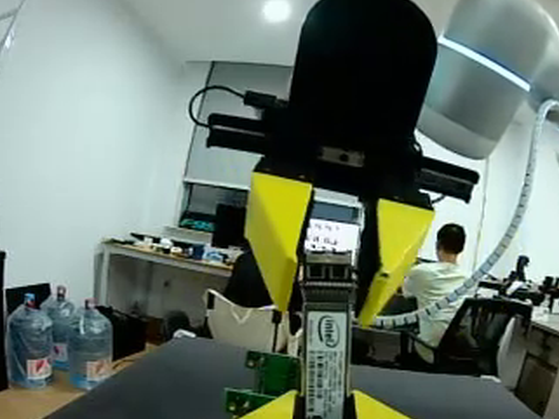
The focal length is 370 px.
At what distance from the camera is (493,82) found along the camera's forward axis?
0.284m

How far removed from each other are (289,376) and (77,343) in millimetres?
1864

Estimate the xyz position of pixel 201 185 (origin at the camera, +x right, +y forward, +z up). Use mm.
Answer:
(-766, 3534, 247)

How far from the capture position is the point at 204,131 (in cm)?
359.0

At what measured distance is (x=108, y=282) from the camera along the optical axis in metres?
2.762

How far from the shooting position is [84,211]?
7.969ft

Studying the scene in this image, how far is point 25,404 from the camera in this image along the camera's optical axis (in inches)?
49.75

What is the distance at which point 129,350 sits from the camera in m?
2.309

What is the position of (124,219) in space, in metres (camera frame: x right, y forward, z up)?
(-1.328, 2.945, -0.058)

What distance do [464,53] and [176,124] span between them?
347.5cm

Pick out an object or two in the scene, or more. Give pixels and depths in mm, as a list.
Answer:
- optical module [324, 336]: 105 mm

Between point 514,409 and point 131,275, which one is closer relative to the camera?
point 514,409

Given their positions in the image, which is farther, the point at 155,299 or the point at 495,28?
the point at 155,299

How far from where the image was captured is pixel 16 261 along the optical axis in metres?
1.799

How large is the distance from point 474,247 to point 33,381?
3393 mm

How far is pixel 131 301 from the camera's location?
10.174 ft

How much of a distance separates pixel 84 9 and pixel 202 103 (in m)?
1.766

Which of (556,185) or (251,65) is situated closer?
(556,185)
